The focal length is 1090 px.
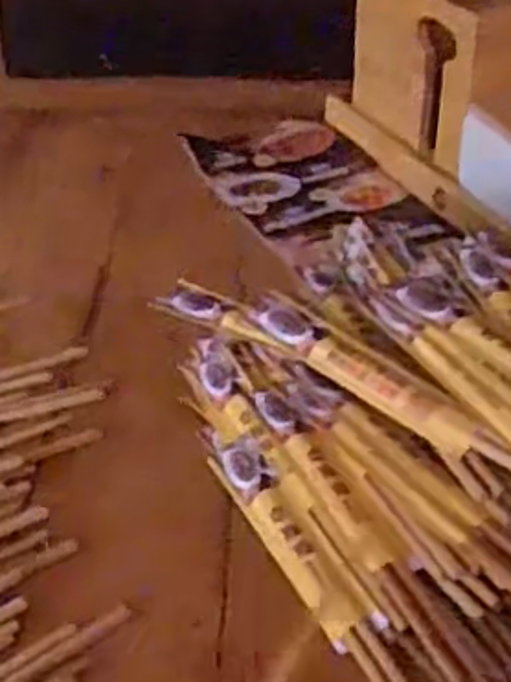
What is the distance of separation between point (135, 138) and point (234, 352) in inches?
16.44

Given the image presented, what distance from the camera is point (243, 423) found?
2.183 ft

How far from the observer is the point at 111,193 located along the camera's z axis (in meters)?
0.959

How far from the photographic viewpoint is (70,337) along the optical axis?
78.4 centimetres

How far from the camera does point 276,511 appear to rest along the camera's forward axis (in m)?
0.611

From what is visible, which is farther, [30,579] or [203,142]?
[203,142]

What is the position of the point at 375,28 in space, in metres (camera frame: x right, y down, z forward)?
(0.104, -0.272, 0.977)

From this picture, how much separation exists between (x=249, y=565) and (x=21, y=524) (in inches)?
5.18

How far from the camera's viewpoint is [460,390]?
1.985 feet

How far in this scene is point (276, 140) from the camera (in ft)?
3.503

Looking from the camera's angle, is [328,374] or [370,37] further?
[370,37]

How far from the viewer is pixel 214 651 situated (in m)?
0.544

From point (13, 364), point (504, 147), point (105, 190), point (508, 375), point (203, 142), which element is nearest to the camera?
point (508, 375)

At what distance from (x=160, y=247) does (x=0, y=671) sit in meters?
0.429

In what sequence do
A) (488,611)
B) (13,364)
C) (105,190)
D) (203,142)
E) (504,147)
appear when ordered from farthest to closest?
1. (203,142)
2. (105,190)
3. (504,147)
4. (13,364)
5. (488,611)

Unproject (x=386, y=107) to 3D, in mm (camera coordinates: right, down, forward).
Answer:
(115, -205, 983)

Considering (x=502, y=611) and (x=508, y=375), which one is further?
(x=508, y=375)

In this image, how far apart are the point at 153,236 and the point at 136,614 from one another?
40.5 centimetres

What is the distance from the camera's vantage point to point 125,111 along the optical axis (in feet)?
3.768

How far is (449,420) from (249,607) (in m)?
0.148

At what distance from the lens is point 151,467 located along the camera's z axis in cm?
64.9

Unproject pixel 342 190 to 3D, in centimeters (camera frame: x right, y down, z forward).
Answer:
(7.5, -13.0, 96.4)

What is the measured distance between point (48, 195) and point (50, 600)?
47.2cm
